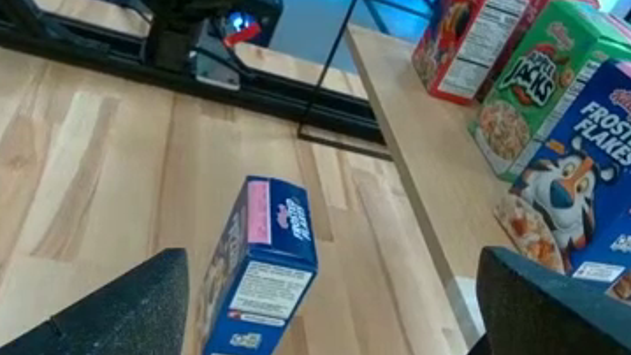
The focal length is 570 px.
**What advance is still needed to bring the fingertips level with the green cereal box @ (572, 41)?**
Roughly 300 mm.

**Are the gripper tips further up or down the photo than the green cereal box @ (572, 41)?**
In the photo, the gripper tips appear further down.

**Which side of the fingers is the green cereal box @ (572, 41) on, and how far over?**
Best guess: 180 mm to the right.

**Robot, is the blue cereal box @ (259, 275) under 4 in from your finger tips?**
nope

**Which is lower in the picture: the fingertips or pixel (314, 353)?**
In the picture, pixel (314, 353) appears lower than the fingertips.

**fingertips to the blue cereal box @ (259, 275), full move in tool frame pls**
The gripper should go 29 mm to the left, 108 mm down and 186 mm forward.

